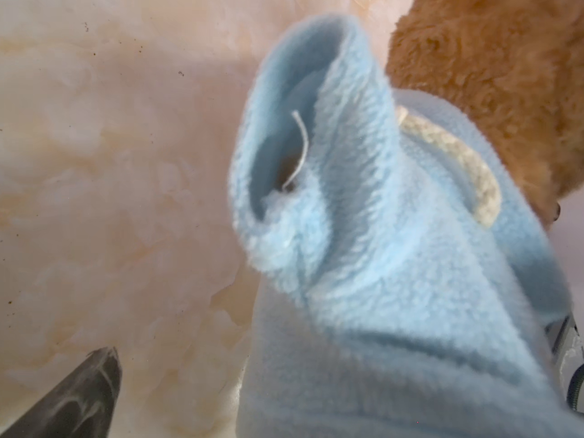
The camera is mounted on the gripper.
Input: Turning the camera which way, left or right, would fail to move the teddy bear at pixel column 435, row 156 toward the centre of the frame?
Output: left
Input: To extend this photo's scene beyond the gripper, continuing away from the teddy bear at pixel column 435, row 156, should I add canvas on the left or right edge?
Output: left
